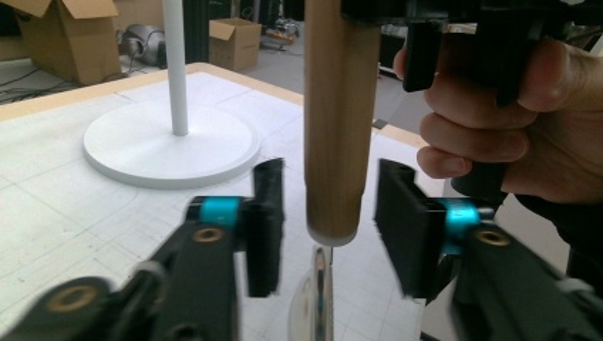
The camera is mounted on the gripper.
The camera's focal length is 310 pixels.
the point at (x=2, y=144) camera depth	33.6 cm
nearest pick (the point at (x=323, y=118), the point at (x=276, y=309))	the point at (x=323, y=118)
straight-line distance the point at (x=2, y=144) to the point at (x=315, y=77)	41.9 cm
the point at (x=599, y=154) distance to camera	14.3 cm
